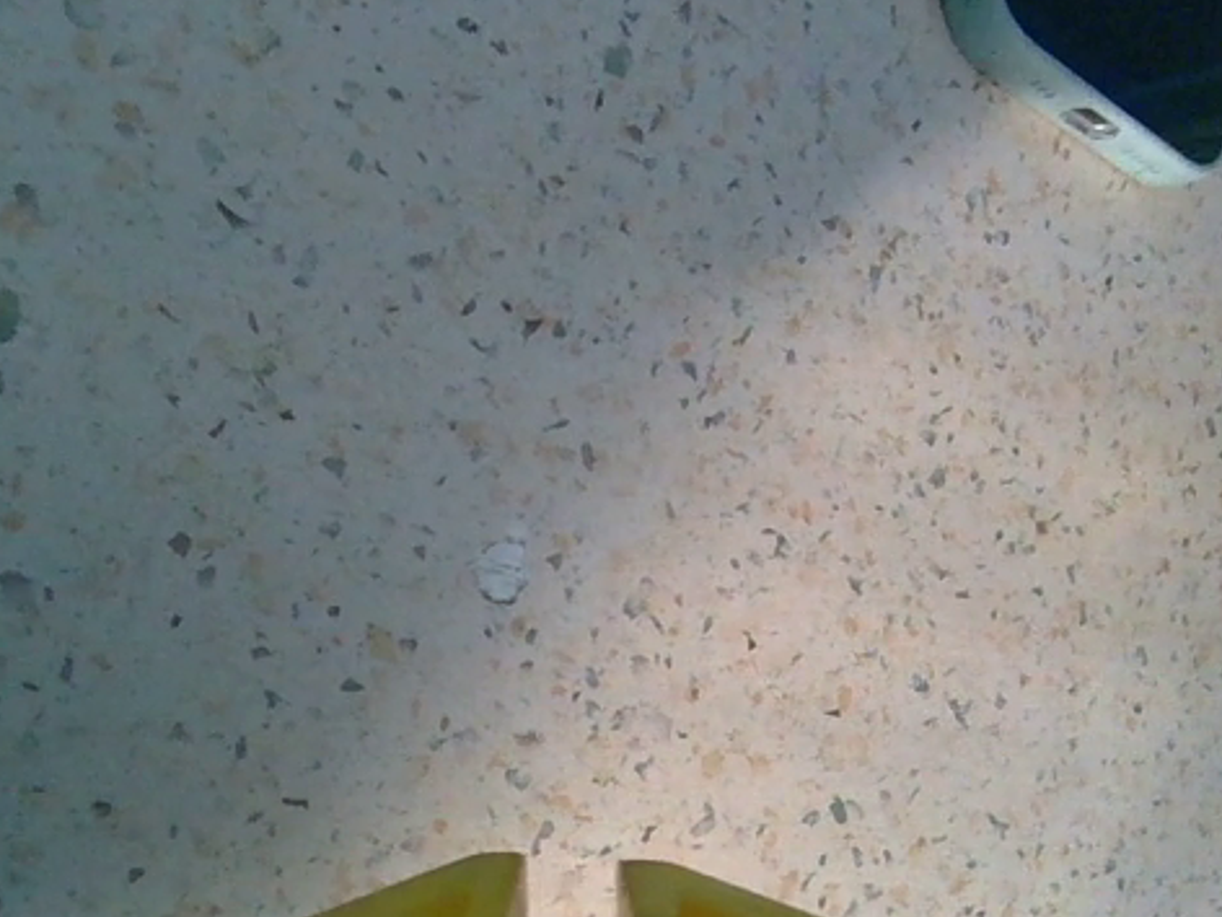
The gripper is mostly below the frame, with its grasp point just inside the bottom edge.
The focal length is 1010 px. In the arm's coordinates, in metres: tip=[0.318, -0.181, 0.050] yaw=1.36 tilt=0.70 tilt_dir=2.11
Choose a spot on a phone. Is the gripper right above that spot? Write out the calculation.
Phone: at (1111, 24)
Going straight down, the gripper lands at: (409, 808)
Offset right in the image: about 0.124 m
Offset up in the image: about 0.124 m
Image right, in the arm's axes = (cos(yaw), sin(yaw)) = (cos(1.36), sin(1.36)) = (0.209, 0.978)
Image up, in the arm's axes = (-sin(yaw), cos(yaw)) = (-0.978, 0.209)
Move = offset right * image right + offset up * image up = 0.124 * (0.209, 0.978) + 0.124 * (-0.978, 0.209) = (-0.095, 0.147) m
New position = tip + move = (0.318, -0.181) + (-0.095, 0.147) = (0.223, -0.034) m
Length of the move = sqrt((-0.095)^2 + 0.147^2) = 0.175 m
Lined up (within 0.02 m)? 0.175 >= 0.02, so no
